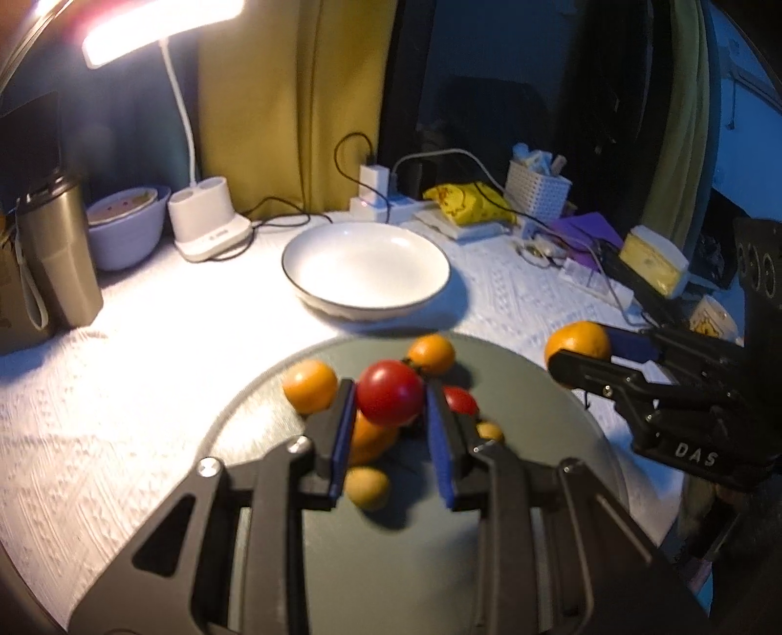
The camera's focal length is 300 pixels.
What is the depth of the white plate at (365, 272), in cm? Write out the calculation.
True span ≈ 17.1 cm
Edge pixels: (284, 271), (450, 271)
Span in pixels = 450 - 284 = 166 px
Depth = focal length × true span / span in pixels = 300 × 17.1 / 166 = 30.9 cm
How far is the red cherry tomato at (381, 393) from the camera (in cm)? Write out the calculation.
True span ≈ 2.6 cm
Edge pixels: (356, 393), (423, 393)
Span in pixels = 423 - 356 = 67 px
Depth = focal length × true span / span in pixels = 300 × 2.6 / 67 = 11.6 cm
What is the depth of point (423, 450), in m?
0.182
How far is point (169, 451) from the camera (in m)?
0.147
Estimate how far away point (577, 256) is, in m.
0.398
